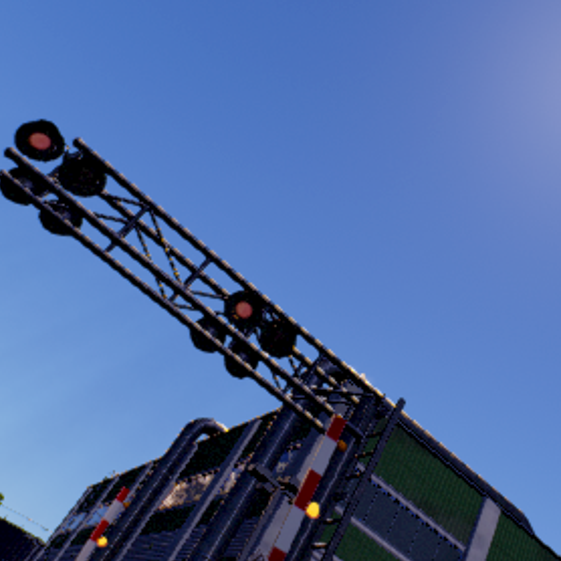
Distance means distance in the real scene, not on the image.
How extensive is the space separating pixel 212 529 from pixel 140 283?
42.3 feet

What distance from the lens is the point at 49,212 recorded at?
11.9 m

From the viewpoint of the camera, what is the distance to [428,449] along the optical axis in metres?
25.7

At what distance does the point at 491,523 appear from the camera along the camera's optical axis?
25.8 metres

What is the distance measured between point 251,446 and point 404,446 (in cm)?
780

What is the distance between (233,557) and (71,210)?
15371 millimetres

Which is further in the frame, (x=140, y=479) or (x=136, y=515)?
(x=140, y=479)

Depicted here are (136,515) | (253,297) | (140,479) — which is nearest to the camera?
(253,297)

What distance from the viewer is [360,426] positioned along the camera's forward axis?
40.2ft

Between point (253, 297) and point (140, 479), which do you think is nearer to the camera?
point (253, 297)

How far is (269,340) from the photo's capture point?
11.6 meters

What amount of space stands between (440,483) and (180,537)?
11.2 metres

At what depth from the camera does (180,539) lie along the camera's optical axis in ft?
93.2

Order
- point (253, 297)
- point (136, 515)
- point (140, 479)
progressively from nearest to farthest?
point (253, 297), point (136, 515), point (140, 479)

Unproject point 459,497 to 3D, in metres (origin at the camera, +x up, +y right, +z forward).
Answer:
(-9.17, 7.47, 25.80)

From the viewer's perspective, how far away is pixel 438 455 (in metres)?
25.8

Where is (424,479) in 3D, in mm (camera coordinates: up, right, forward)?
(-8185, 5914, 25360)

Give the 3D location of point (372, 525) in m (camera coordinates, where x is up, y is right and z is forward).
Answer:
(-9.27, 3.55, 23.81)

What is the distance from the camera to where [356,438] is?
1238 cm

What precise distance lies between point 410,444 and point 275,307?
15675 millimetres

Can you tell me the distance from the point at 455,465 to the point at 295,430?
25.4ft

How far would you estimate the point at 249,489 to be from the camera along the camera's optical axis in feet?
75.2
